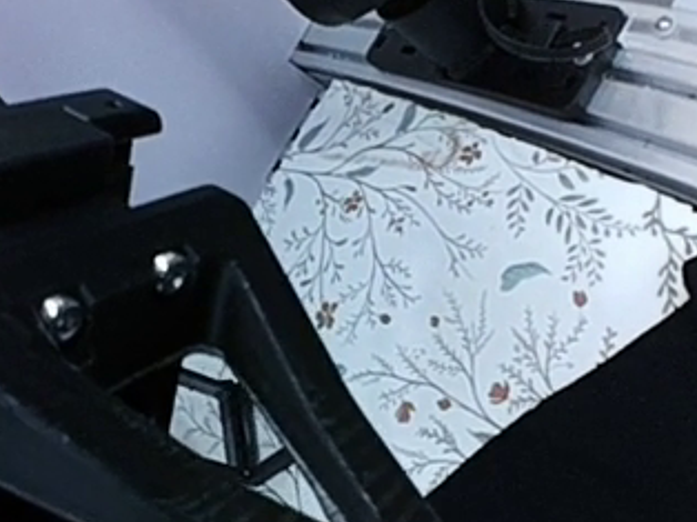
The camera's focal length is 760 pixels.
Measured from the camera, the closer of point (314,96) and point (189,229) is point (189,229).
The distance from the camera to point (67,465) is 3.2 in.
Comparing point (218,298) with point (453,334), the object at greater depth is point (453,334).
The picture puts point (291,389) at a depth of 4.3 in.
